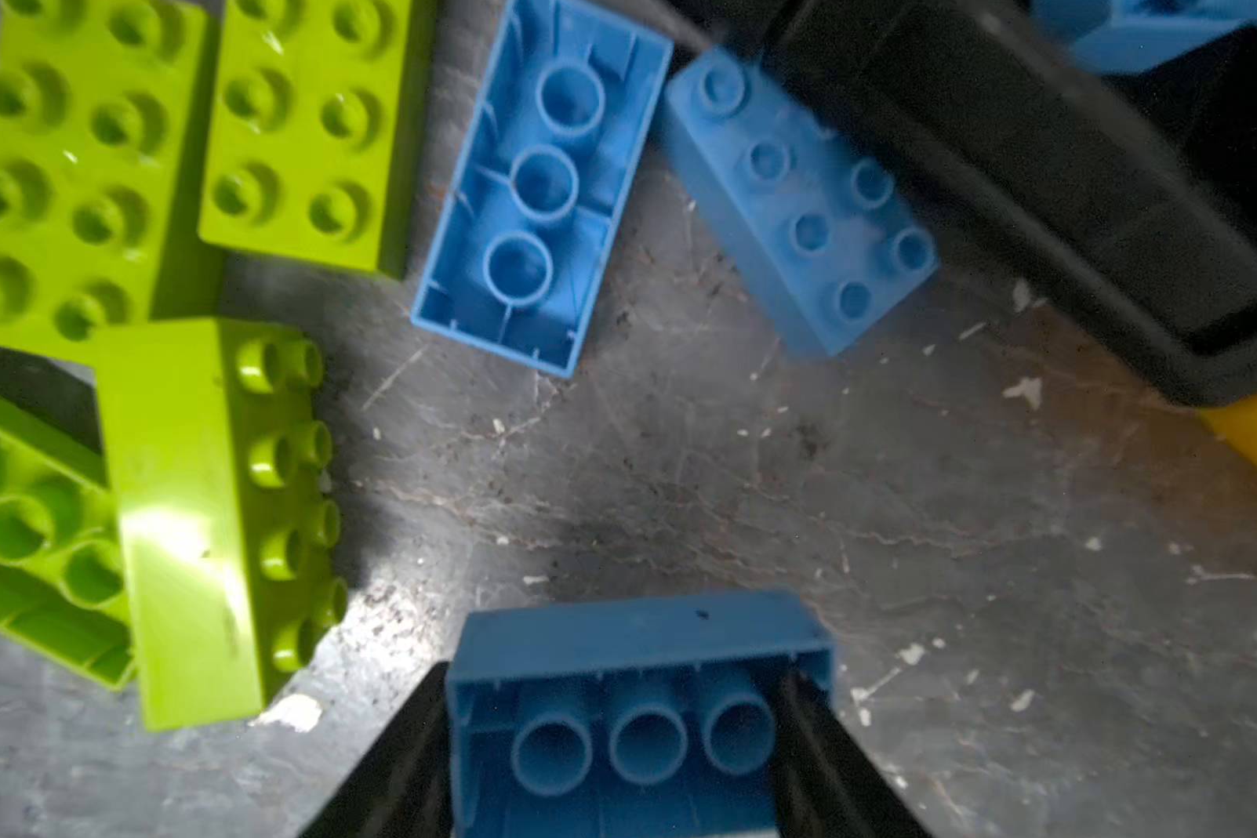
To blur out the green brick at <218, 444> for privacy, which half of the image can stay sharp, right or left?
=> right
Would choosing the lime green lego at <81, 252> be an error if the request was for whichever of the lime green lego at <81, 252> and the blue brick at <573, 82> is further left in the image?
=> no
If this photo were printed and then turned round through a half circle, which side would the lime green lego at <81, 252> be on, left or right?
=> right
To swap the green brick at <218, 444> and the blue brick at <573, 82>, which way should someone at the camera slide the blue brick at <573, 82>, right or left?
=> left
